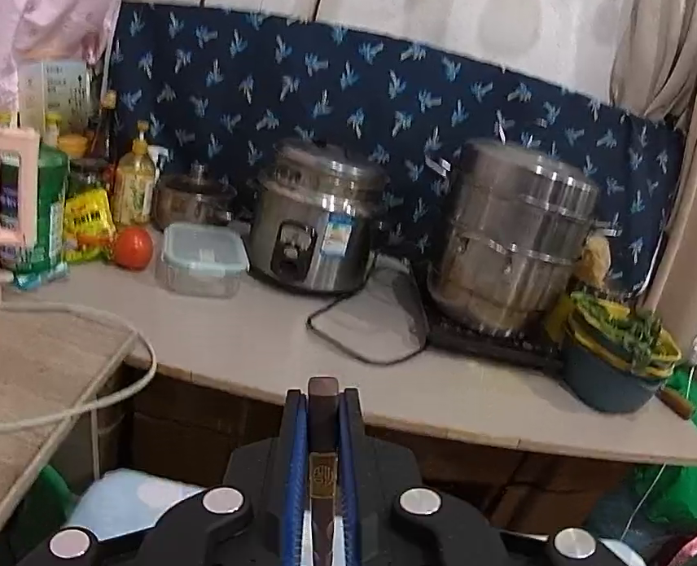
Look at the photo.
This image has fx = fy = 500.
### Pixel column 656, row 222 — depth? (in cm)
Looks like 107 cm.

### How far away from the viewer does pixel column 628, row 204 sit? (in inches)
Maybe 42 in.

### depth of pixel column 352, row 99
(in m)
I'd estimate 1.07 m.

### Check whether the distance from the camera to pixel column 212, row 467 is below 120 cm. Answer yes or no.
yes

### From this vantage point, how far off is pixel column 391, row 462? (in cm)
Around 9 cm.

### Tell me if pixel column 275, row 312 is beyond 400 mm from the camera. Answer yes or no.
yes

